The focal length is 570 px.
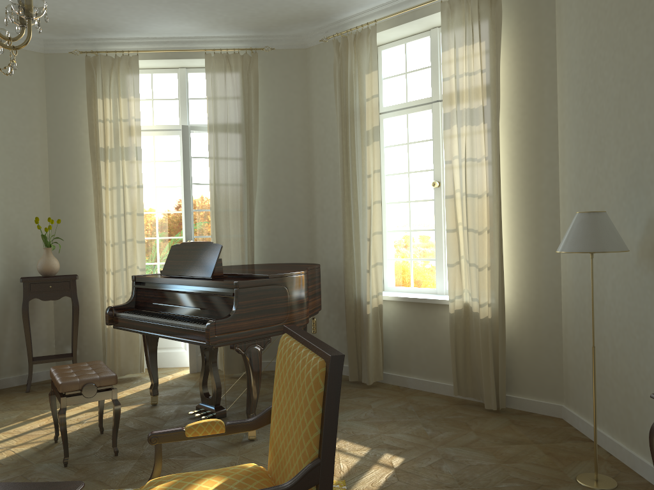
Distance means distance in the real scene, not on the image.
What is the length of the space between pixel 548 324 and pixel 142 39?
4882 millimetres

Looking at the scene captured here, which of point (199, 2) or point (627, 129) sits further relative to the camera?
point (199, 2)

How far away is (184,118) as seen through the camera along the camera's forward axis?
21.0 ft

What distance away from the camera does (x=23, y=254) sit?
589 cm

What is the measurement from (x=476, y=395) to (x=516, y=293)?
3.05ft

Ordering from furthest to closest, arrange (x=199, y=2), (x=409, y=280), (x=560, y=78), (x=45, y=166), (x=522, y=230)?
(x=45, y=166), (x=409, y=280), (x=199, y=2), (x=522, y=230), (x=560, y=78)

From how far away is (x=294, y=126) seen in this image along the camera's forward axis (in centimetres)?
615

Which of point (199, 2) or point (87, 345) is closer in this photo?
point (199, 2)

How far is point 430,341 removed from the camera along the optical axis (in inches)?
204

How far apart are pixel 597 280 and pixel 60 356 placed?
16.6ft

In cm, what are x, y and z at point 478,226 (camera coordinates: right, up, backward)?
(122, 15, -457)

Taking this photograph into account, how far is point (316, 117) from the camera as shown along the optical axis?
607 cm

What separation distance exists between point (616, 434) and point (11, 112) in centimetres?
611

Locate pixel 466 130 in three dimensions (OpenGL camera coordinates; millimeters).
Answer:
(1147, 942, -4656)

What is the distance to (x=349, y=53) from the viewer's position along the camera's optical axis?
5.50m

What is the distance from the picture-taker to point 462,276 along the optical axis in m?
4.83

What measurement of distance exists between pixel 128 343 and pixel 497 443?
3914 mm

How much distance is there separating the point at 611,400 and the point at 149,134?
5.23 metres

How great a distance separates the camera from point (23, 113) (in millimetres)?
5905

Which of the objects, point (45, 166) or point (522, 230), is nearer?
point (522, 230)

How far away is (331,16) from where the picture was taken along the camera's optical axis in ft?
18.2

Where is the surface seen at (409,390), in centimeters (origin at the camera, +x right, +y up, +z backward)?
(76, -135, -523)

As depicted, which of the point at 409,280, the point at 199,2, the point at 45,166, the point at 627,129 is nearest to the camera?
the point at 627,129
